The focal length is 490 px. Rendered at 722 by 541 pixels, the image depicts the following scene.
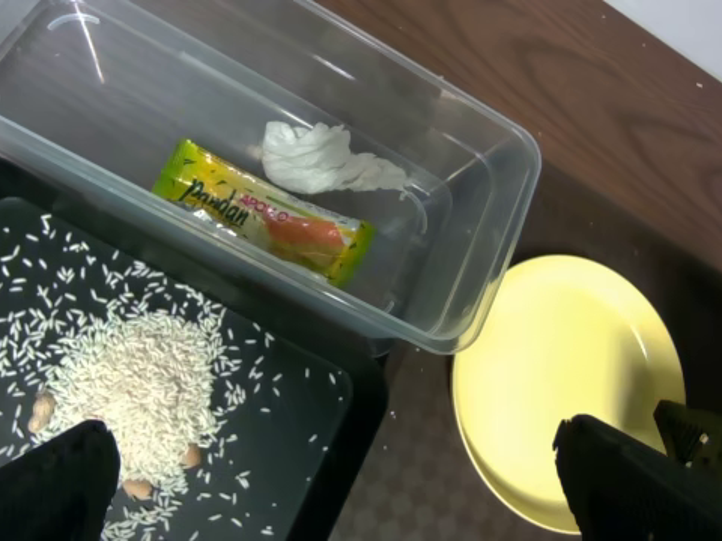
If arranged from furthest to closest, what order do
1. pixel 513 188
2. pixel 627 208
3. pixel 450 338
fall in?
pixel 627 208
pixel 513 188
pixel 450 338

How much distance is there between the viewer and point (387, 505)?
308 mm

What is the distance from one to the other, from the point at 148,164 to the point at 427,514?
0.945 feet

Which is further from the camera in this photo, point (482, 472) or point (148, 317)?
point (482, 472)

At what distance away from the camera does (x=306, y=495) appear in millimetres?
296

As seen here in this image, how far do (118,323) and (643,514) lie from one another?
27.9 centimetres

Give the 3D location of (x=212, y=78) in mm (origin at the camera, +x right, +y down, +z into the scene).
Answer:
(-102, -131, 329)

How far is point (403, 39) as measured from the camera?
1.259 ft

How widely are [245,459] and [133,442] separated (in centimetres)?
6.5

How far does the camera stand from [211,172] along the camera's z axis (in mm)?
296

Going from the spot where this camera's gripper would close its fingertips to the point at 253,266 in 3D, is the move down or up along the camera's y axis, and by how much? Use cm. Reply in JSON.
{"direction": "up", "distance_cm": 3.6}

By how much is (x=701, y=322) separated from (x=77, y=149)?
1.585 feet

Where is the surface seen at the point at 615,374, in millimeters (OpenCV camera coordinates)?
(190, 78, 373)

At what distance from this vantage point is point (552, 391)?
0.356m

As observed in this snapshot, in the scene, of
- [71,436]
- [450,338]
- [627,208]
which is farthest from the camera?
[627,208]

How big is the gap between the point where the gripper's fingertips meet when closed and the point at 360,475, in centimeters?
23.1

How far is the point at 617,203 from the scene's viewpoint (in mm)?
410

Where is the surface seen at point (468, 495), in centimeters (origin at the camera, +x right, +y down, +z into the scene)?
(7.0, 14.9, 32.5)

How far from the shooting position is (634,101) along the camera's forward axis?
440 millimetres

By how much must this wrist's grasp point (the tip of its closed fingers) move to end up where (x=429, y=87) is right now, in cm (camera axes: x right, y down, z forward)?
(4.2, -13.1, 16.7)

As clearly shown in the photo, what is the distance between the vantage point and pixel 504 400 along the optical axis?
1.127 ft

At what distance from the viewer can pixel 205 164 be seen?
0.963 feet

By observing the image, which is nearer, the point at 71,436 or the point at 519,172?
the point at 71,436

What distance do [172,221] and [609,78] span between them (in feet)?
1.322

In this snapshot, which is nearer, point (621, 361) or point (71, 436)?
point (71, 436)

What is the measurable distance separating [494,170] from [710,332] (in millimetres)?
265

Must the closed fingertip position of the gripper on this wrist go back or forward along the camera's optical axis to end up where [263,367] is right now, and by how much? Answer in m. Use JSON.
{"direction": "forward", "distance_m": 0.207}
